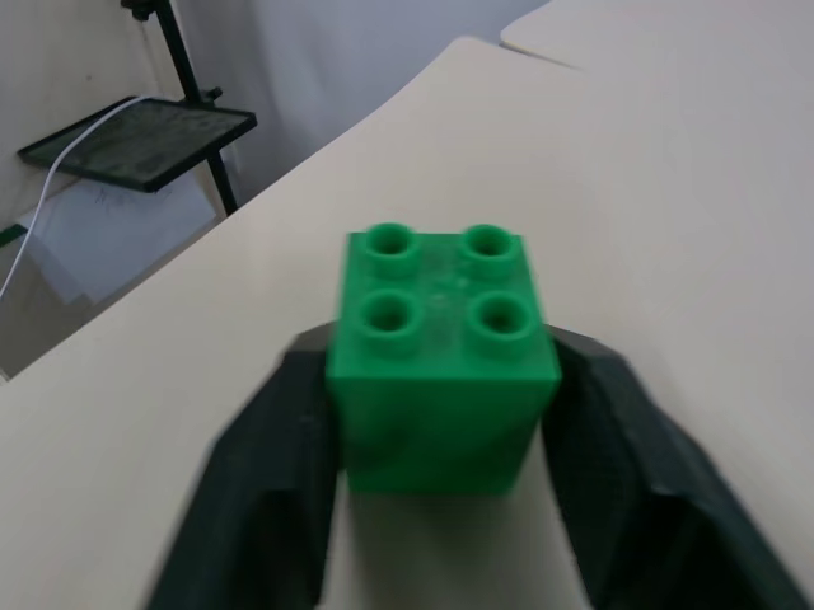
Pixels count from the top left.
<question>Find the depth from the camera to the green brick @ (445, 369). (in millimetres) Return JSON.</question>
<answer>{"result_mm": 70}</answer>
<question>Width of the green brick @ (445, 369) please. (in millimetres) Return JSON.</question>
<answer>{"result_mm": 33}</answer>
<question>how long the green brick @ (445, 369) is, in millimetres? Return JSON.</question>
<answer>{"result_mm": 46}</answer>
